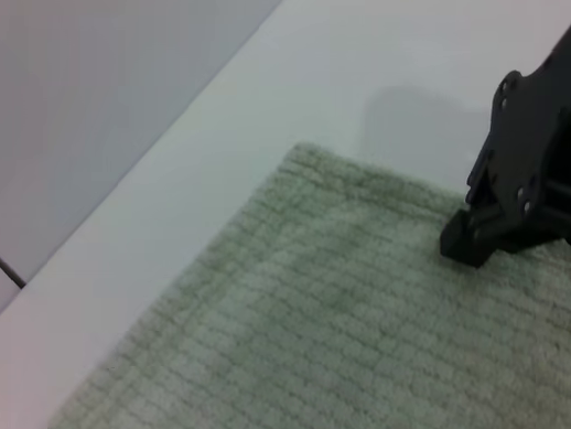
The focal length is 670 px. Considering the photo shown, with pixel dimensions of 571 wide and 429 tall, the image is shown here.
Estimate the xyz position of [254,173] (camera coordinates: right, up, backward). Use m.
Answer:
(-0.019, 0.024, -0.397)

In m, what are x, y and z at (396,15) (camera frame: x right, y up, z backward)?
(0.074, 0.134, -0.459)

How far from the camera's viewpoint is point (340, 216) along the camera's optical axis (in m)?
0.354

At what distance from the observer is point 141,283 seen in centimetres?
36.6

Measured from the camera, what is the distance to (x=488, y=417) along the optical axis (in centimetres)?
27.0

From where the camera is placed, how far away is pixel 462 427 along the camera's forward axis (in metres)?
0.270

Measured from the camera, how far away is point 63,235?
403 mm

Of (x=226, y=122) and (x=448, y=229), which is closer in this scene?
(x=448, y=229)

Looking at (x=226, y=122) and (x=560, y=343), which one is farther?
(x=226, y=122)

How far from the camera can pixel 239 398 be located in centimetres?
30.2

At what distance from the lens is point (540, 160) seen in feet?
0.796

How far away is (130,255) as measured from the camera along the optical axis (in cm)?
38.3

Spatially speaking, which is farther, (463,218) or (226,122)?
(226,122)

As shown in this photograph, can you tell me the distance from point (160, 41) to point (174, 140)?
0.209 ft

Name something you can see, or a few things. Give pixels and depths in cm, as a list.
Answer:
- towel (348,365): 29.9 cm

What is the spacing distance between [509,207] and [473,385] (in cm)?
7.5

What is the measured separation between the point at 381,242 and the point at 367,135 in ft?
0.273

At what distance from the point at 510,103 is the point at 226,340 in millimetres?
166
